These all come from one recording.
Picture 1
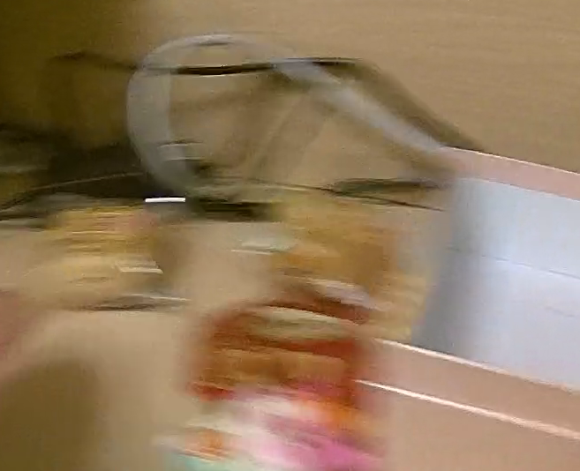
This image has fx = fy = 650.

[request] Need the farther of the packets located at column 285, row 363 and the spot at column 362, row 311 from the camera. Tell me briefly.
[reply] I think the spot at column 362, row 311.
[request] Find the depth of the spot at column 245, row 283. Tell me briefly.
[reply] About 341 mm from the camera.
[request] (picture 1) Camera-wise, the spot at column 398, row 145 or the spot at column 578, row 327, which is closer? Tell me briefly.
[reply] It's the spot at column 578, row 327.
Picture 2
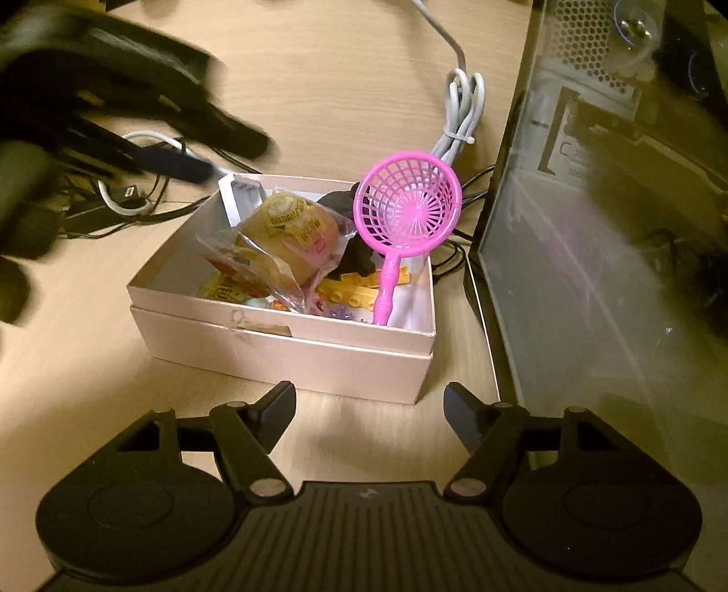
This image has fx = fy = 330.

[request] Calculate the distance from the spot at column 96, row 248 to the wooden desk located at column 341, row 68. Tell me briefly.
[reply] 344 mm
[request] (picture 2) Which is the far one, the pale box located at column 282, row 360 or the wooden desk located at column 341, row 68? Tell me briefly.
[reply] The wooden desk is deeper.
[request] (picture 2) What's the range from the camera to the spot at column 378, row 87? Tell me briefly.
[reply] 293 mm or so.
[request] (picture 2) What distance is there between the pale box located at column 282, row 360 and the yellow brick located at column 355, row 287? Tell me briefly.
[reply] 91 mm or so.
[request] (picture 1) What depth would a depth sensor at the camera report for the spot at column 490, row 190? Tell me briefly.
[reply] I'd say 356 mm.
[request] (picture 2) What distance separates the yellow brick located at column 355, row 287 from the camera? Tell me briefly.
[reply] 266 mm, roughly.
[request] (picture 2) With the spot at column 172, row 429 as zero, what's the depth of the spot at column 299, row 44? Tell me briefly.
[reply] It's 191 mm deeper.
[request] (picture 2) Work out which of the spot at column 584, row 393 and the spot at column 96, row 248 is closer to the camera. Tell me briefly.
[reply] The spot at column 584, row 393 is closer to the camera.
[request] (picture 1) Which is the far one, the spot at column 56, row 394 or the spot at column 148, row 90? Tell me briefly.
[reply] The farther one is the spot at column 148, row 90.
